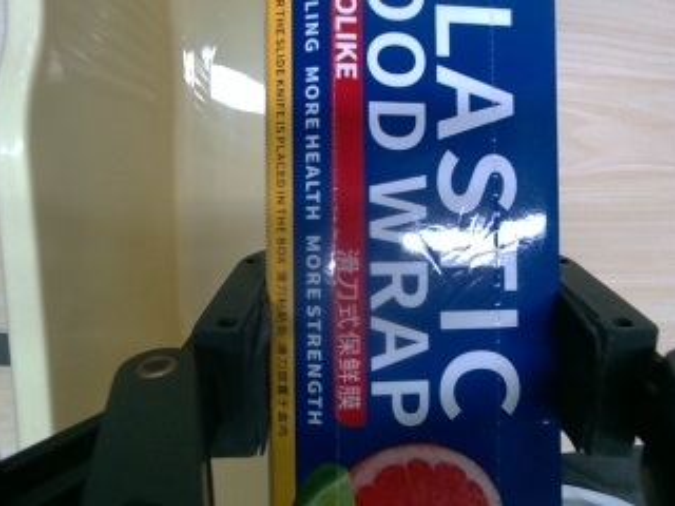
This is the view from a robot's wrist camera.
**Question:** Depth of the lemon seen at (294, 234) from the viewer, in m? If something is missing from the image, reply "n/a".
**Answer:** n/a

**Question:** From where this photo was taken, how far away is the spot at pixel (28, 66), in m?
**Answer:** around 0.132 m

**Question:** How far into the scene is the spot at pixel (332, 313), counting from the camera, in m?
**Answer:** around 0.080 m

